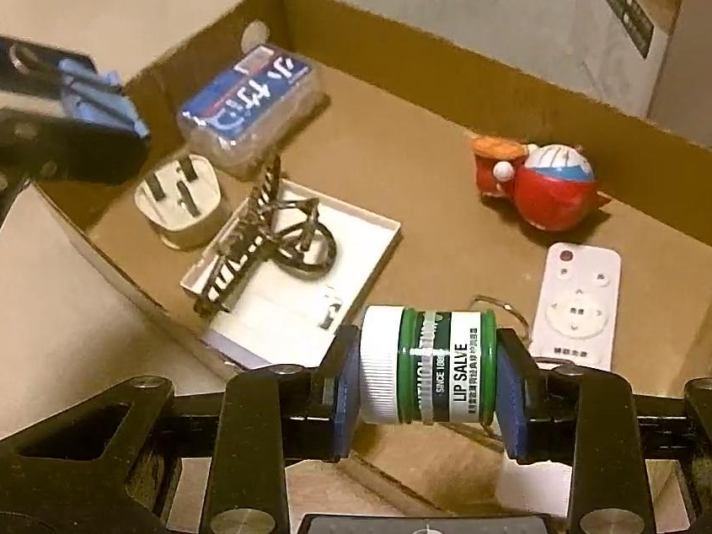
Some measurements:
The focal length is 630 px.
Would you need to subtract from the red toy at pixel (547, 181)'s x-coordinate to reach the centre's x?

yes

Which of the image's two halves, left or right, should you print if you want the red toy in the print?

right

